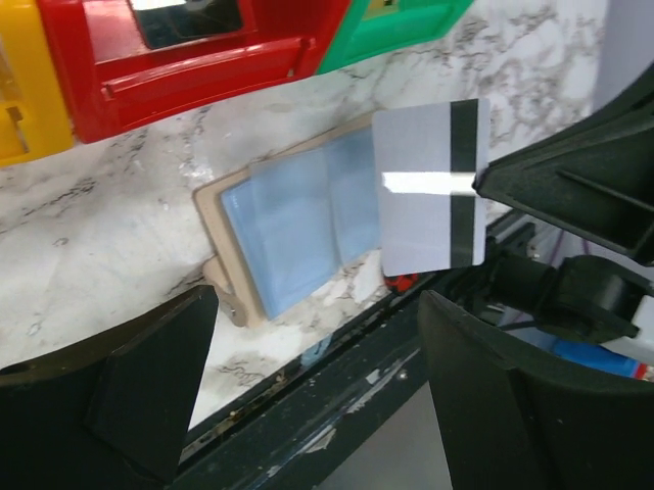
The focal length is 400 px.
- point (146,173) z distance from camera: 0.20 m
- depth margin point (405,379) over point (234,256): 0.18 m
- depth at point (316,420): 0.35 m
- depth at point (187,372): 0.12 m
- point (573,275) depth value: 0.41 m
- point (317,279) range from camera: 0.29 m
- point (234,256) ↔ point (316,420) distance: 0.19 m
